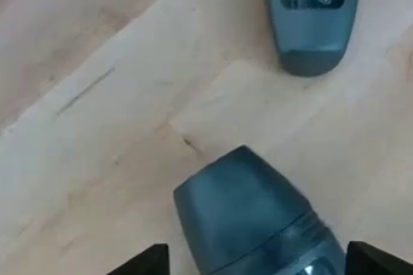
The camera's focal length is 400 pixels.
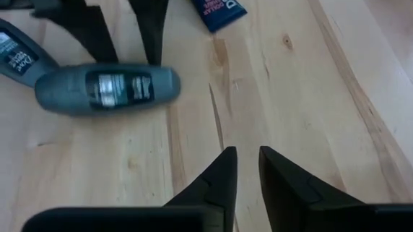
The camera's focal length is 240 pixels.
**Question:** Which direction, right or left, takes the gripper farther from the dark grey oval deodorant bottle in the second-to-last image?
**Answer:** Left

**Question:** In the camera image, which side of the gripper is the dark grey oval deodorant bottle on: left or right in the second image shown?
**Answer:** Left

